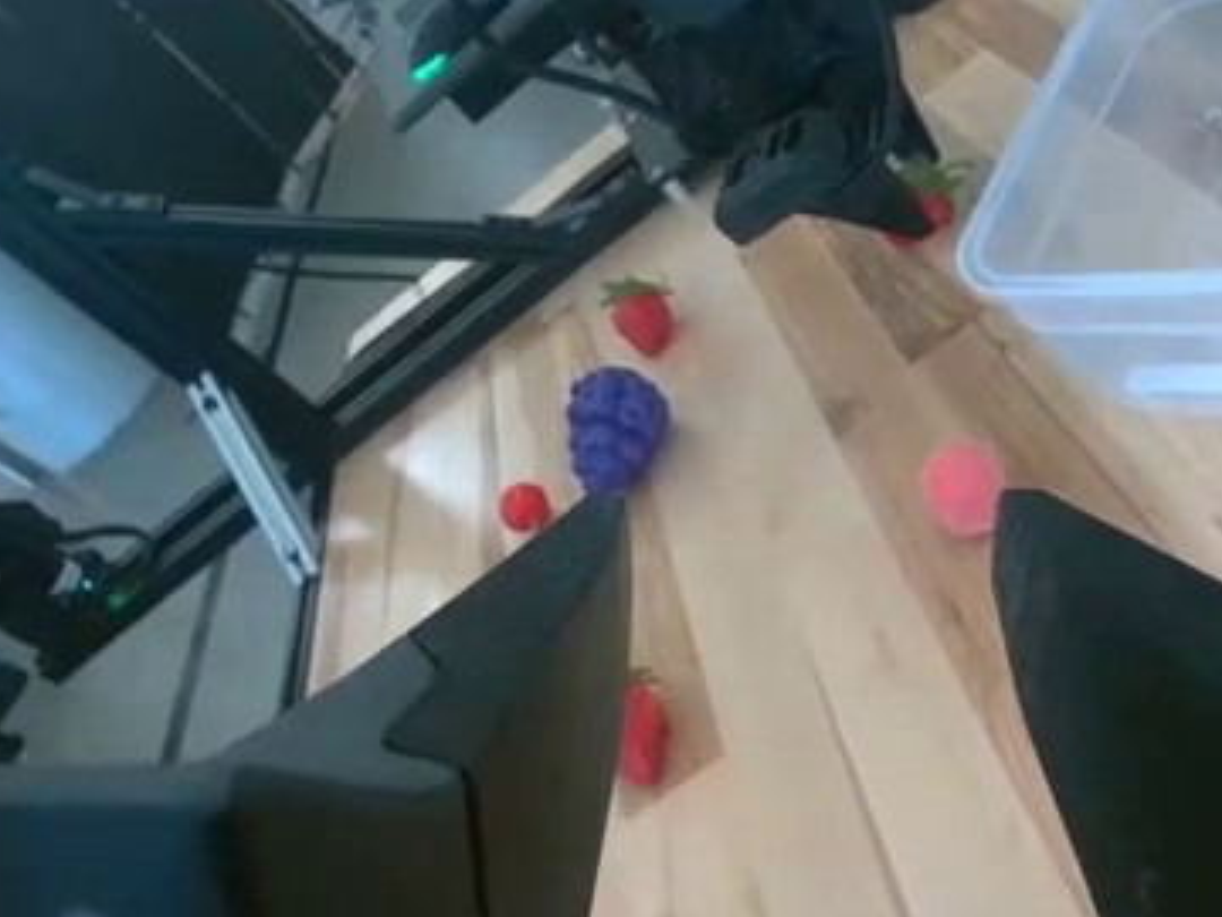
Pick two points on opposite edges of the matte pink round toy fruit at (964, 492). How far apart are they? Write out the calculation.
Physical size ≈ 3.1 cm
Opposite edges: (964, 443), (964, 534)
Size in pixels = 534 - 443 = 91 px
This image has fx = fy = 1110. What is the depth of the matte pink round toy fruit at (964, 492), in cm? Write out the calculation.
Distance from the camera = focal length · physical size / size in pixels = 1110 · 3.1 / 91 = 37.8 cm
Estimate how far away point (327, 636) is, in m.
0.614
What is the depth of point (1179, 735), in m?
0.072
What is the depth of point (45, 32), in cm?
368.3
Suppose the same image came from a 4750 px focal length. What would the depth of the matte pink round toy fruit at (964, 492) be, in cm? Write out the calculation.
Distance from the camera = focal length · physical size / size in pixels = 4750 · 3.1 / 91 = 161.8 cm
